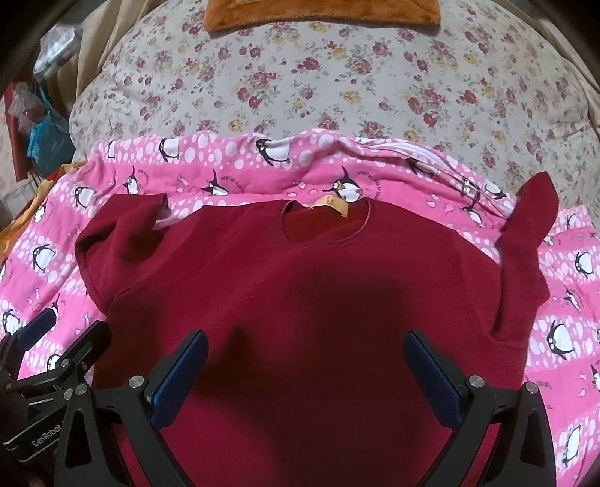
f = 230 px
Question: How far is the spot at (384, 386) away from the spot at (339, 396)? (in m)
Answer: ~0.030 m

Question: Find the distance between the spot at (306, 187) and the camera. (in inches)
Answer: ~11.8 in

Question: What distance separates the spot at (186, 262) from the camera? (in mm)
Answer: ~207 mm

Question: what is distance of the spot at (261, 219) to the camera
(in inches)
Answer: ~10.0 in

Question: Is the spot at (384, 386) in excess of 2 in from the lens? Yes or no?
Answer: Yes

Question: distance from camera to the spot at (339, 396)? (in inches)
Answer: ~4.9 in

